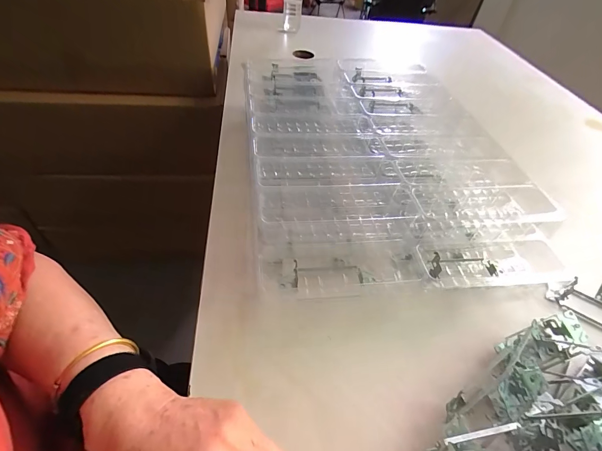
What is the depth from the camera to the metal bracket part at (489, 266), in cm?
34.7
